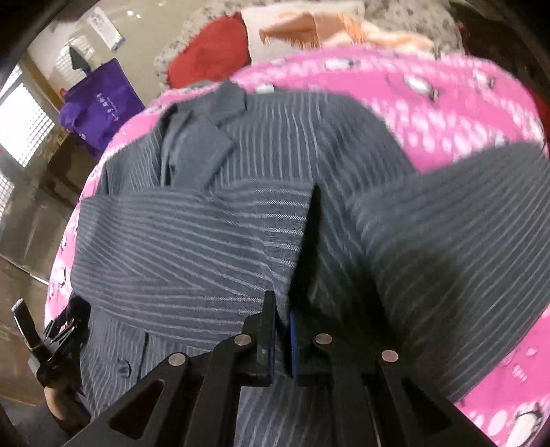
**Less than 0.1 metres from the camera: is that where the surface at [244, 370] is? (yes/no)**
Yes

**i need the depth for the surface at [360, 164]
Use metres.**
0.134

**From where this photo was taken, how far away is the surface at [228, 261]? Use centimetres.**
14.8

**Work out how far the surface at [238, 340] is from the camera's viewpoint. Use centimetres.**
8.0

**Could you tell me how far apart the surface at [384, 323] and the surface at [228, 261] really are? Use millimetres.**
112

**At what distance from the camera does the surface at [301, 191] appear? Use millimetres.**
131

